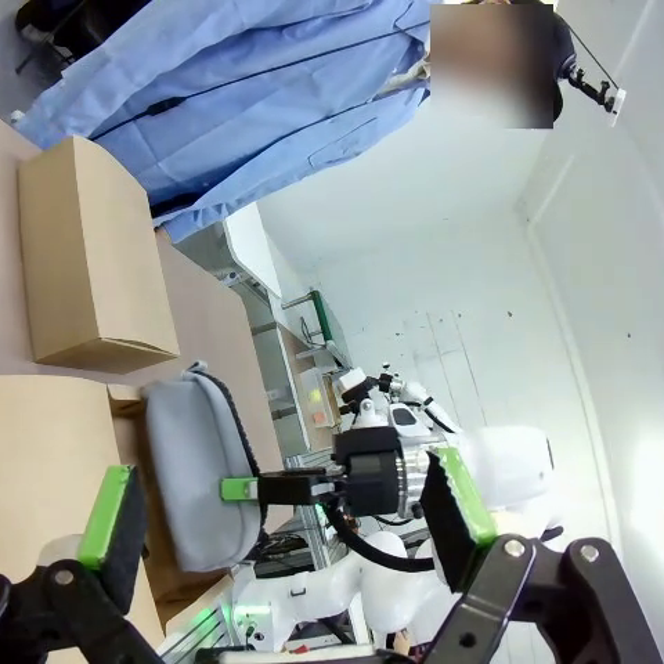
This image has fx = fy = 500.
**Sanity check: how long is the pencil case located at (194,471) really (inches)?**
About 8.0 in

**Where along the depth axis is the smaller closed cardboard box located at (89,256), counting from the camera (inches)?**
About 18.6 in

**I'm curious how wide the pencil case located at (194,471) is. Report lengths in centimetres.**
About 10.3 cm

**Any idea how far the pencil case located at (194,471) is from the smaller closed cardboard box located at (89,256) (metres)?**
About 0.239 m

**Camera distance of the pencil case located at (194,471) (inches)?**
About 19.4 in

